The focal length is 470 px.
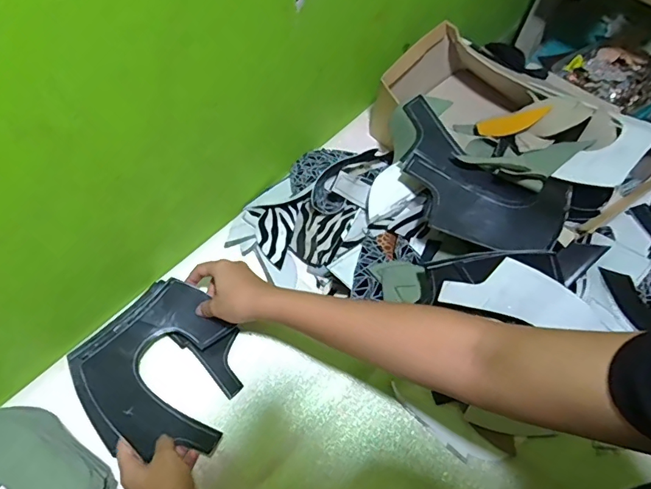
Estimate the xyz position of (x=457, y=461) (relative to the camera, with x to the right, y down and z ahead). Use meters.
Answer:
(0.143, 0.237, 0.524)

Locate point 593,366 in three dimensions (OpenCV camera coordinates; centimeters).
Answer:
(16.2, 7.4, 29.8)

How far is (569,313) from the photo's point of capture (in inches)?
21.09

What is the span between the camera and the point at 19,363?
1.657 feet

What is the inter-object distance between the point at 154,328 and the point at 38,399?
0.618ft

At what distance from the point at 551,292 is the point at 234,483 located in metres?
0.401

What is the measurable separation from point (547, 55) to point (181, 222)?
2.977 ft

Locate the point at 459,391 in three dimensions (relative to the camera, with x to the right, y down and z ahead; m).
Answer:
(0.108, 0.119, 0.390)

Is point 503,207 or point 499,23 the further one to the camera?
point 499,23

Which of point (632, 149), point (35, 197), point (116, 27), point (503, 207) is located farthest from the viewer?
point (632, 149)

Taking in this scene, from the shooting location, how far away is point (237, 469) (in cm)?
50.0

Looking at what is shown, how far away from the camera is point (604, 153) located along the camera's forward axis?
2.016 ft

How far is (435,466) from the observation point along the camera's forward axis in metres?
0.522

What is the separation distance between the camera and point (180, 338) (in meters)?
0.556

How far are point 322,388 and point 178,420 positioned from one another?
165 mm

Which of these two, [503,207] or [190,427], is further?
[503,207]

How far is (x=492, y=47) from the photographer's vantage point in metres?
0.786

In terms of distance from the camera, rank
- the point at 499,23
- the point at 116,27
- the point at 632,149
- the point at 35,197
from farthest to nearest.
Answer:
the point at 499,23
the point at 632,149
the point at 35,197
the point at 116,27

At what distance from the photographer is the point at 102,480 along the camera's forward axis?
0.442 m

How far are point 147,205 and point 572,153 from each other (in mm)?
542

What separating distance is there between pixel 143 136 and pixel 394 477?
43.8 cm

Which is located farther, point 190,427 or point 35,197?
point 190,427

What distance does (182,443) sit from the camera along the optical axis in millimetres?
474
